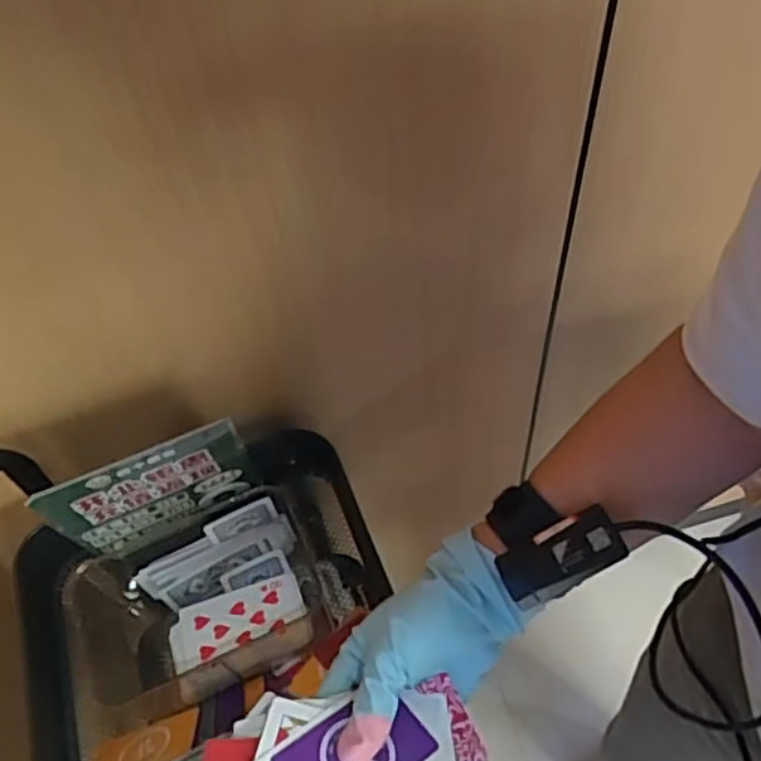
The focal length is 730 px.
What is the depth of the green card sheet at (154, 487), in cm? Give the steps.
Edges: (45, 524), (244, 445)
True size ≈ 16.4 cm
Apparent size = √((244 - 45)² + (524 - 445)²) = 214 px
Depth = focal length × true size / apparent size = 730 × 16.4 / 214 = 55.9 cm
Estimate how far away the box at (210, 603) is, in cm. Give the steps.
Edges: (75, 654), (313, 557)
True size ≈ 21.3 cm
Apparent size = √((313 - 75)² + (654 - 557)²) = 257 px
Depth = focal length × true size / apparent size = 730 × 21.3 / 257 = 60.5 cm
